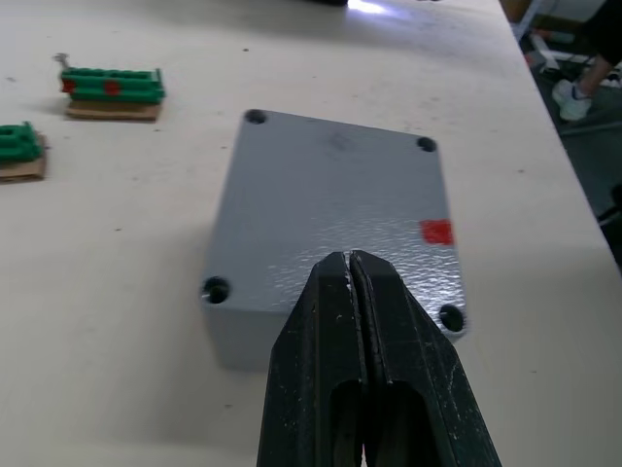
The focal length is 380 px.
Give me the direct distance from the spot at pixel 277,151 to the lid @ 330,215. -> About 2.9 centimetres
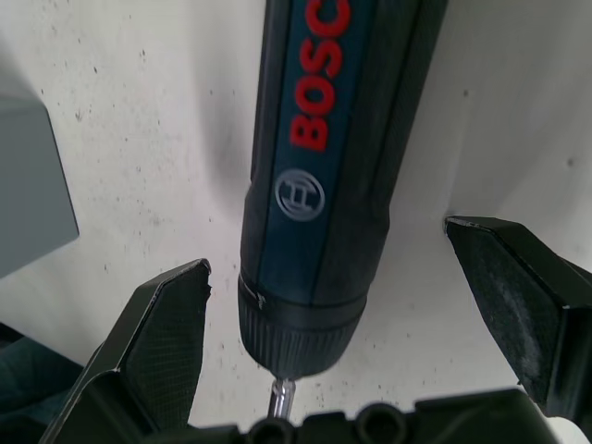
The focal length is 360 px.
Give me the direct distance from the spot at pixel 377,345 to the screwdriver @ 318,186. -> About 7.2 centimetres
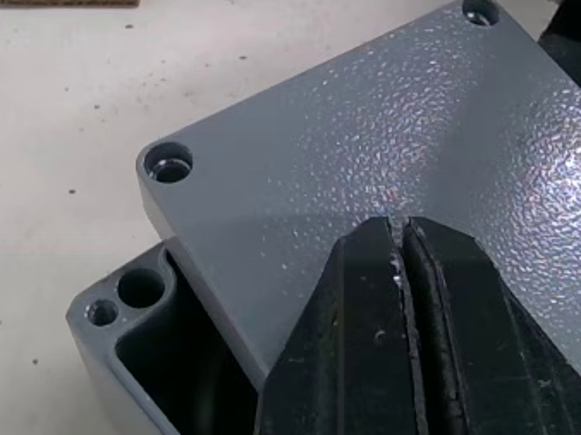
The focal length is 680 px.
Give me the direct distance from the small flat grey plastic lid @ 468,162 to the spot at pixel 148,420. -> About 6.5 centimetres
